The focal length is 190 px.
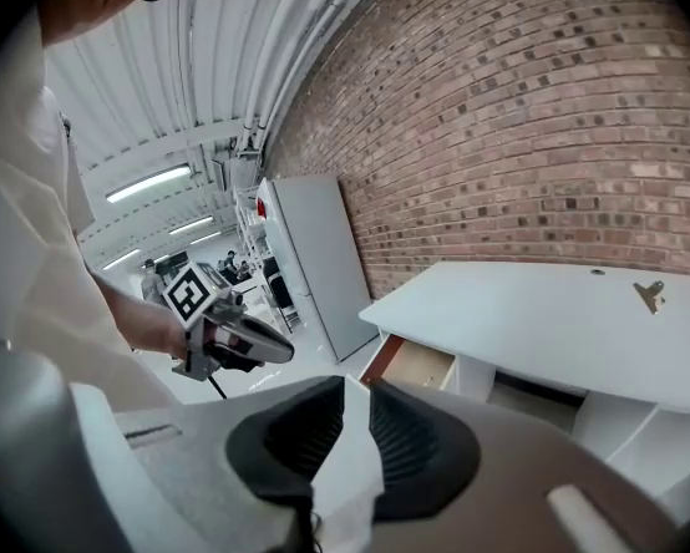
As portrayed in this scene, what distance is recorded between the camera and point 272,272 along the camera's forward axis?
234.3cm

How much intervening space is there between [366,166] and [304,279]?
915 millimetres

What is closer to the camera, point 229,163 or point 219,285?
point 219,285

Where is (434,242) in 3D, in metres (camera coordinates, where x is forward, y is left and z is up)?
(1.008, -0.510, 0.201)

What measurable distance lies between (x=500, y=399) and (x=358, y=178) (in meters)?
1.709

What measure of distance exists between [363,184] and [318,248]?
22.61 inches

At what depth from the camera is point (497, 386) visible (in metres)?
0.803

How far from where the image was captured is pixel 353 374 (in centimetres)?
138.2

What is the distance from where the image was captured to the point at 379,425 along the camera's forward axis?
88mm

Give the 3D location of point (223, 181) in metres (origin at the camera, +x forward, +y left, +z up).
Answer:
(3.080, 2.329, 1.823)

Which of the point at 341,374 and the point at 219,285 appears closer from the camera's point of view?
the point at 219,285

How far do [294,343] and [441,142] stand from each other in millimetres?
2281

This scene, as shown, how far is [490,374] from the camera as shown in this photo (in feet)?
2.290

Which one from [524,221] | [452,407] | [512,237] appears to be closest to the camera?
[452,407]

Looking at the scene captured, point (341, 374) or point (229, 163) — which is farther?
point (229, 163)

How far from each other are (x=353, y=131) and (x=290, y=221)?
30.88 inches

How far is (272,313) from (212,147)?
9.134ft

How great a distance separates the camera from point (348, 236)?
1.524 metres

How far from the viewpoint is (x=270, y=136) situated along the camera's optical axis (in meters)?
2.286

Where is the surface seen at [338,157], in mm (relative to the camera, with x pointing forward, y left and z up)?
(1407, 65, 975)

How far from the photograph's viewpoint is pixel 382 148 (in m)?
1.033

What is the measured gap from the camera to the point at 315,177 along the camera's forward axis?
133.7 cm

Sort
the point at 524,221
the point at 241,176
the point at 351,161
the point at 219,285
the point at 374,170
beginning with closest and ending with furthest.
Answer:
1. the point at 219,285
2. the point at 524,221
3. the point at 374,170
4. the point at 351,161
5. the point at 241,176
